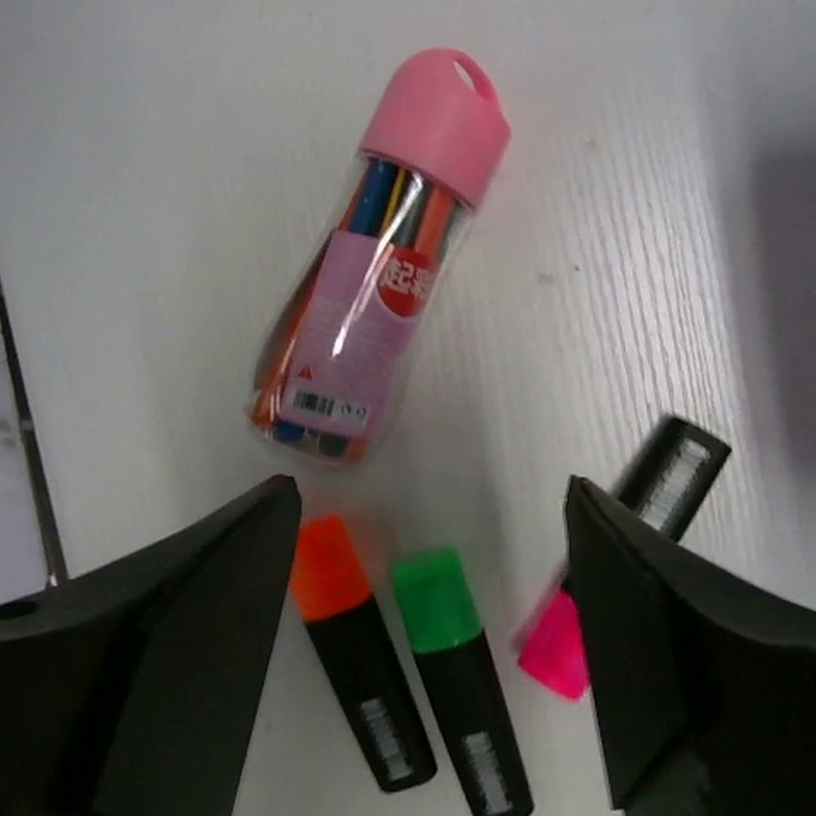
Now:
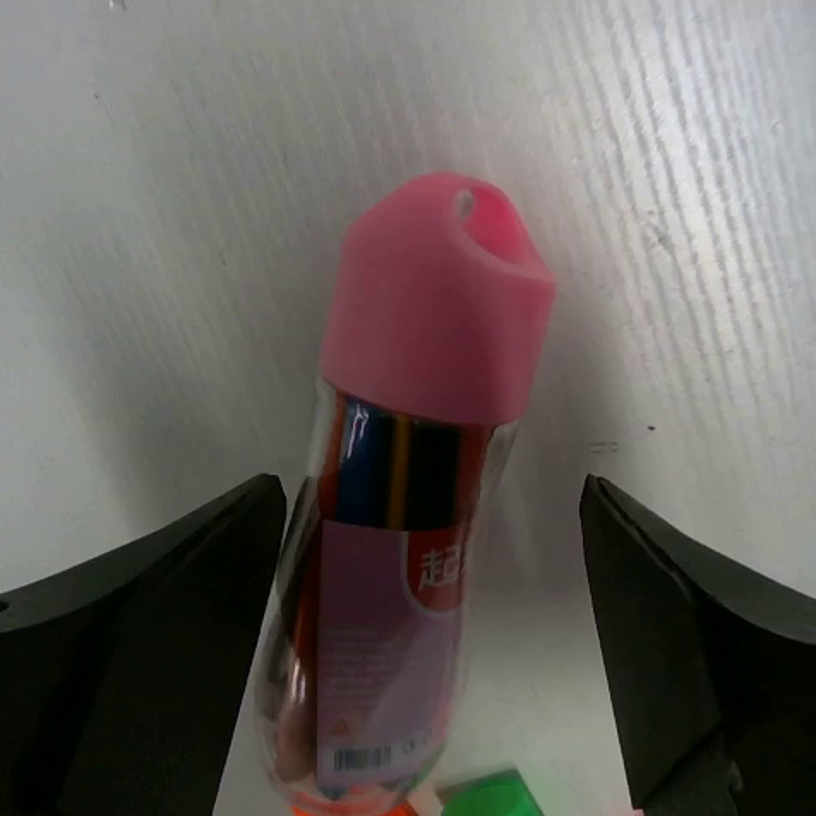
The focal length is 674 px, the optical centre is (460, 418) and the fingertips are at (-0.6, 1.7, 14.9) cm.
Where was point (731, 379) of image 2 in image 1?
[631, 241]
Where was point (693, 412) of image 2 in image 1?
[605, 260]
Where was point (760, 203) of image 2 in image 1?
[654, 128]
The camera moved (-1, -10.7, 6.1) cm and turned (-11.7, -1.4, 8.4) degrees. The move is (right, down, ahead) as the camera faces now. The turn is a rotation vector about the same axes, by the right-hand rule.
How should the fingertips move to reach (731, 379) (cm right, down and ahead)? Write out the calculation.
In image 1: (631, 241)
Lens distortion: small
Without the rotation = (631, 241) rotated by (11.7, 1.4, -8.4) degrees = (623, 54)
Parallax in y = 54 - 379 = -325 px
Pixels from centre = 54 - 418 = -364 px
Depth = (focal length * move down - pixels from centre * move ahead) / parallax = (674 * (-10.7) - (-364) * 6.1) / (-325) = (-7211.8 - (-2220.4)) / (-325) = -4991.4 / (-325) = 15.4 cm
Right of the camera = (x - centre x) * depth / focal length = (731 - 460) * 15.4 / 674 = 6.2 cm
Down from the camera = (y - centre y) * depth / focal length = (379 - 418) * 15.4 / 674 = -0.9 cm
From the fingertips = (right, down, depth) - fingertips = (6.2, -0.9, 15.4) - (-0.6, 1.7, 14.9) = (6.8, -2.6, 0.5) cm
If I closed now, would that point be between the fingertips? no
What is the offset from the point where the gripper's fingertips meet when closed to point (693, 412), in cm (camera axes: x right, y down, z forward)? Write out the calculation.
In image 1: (605, 260)
Lens distortion: small
Without the rotation = (605, 260) rotated by (11.7, 1.4, -8.4) degrees = (597, 81)
Parallax in y = 81 - 412 = -331 px
Pixels from centre = 81 - 418 = -337 px
Depth = (focal length * move down - pixels from centre * move ahead) / parallax = (674 * (-10.7) - (-337) * 6.1) / (-331) = (-7211.8 - (-2055.7)) / (-331) = -5156.1 / (-331) = 15.6 cm
Right of the camera = (x - centre x) * depth / focal length = (693 - 460) * 15.6 / 674 = 5.4 cm
Down from the camera = (y - centre y) * depth / focal length = (412 - 418) * 15.6 / 674 = -0.1 cm
From the fingertips = (right, down, depth) - fingertips = (5.4, -0.1, 15.6) - (-0.6, 1.7, 14.9) = (6.0, -1.8, 0.7) cm
If I closed now, would that point be between the fingertips? no
